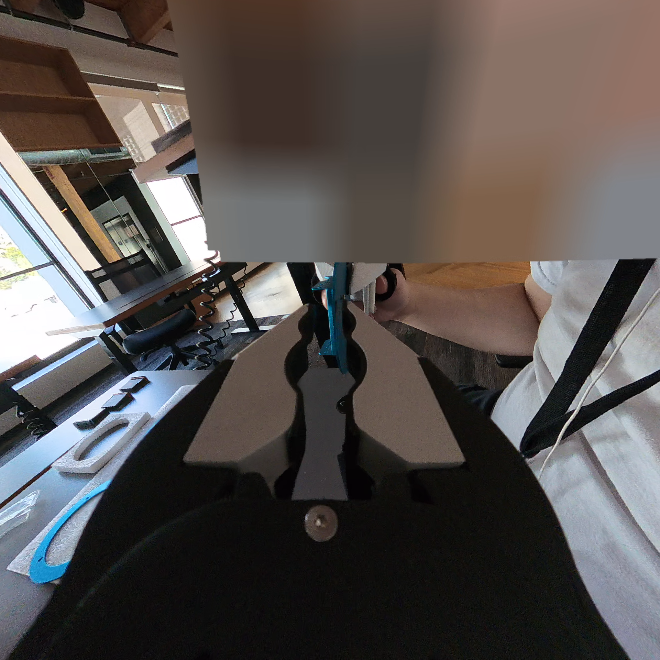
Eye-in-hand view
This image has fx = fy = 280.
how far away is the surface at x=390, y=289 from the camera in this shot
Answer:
33.7 cm
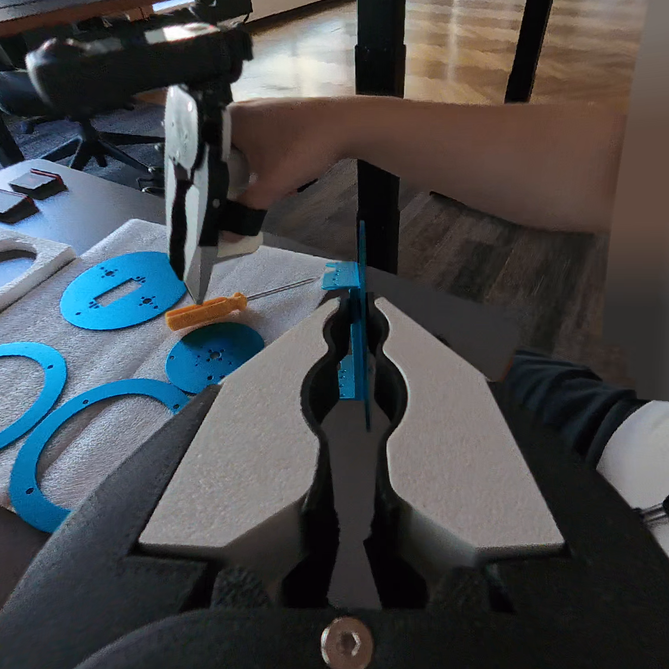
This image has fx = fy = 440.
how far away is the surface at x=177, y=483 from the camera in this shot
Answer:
7.5 cm
